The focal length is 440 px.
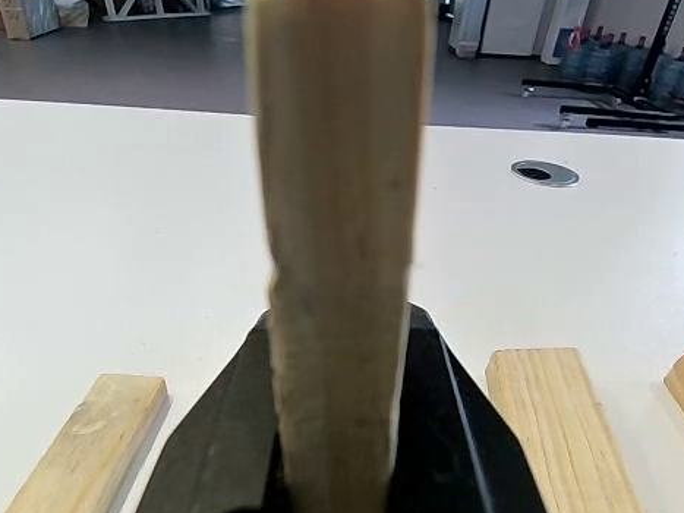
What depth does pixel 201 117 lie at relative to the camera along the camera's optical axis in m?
0.446

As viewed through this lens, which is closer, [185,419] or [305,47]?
[305,47]

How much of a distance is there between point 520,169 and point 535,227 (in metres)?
0.105

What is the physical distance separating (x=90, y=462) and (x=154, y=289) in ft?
0.337

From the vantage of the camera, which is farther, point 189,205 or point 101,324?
point 189,205

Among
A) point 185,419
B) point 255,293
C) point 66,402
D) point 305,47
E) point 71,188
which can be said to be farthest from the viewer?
point 71,188

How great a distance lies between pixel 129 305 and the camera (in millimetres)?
217

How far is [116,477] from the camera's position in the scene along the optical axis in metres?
0.137

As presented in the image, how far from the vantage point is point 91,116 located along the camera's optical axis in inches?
17.03

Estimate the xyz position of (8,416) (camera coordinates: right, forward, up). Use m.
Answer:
(-0.121, 0.163, -0.058)

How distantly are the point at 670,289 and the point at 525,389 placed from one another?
0.151 m

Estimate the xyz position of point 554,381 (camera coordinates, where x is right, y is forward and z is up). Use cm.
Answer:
(8.0, 16.4, -4.7)

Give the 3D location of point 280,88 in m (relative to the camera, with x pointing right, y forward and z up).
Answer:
(-0.005, 0.038, 0.014)

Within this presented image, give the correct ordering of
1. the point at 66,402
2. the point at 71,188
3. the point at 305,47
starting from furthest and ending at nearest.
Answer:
the point at 71,188 > the point at 66,402 > the point at 305,47

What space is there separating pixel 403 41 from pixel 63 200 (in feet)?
1.064

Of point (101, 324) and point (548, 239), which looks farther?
point (548, 239)

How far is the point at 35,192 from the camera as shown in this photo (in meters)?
0.306

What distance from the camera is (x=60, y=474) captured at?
0.440 feet

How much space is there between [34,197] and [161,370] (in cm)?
19.4

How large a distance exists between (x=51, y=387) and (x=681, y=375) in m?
0.256

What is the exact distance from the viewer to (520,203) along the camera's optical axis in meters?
0.332

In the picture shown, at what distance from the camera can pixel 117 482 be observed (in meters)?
0.136

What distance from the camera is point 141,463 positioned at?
5.81 inches
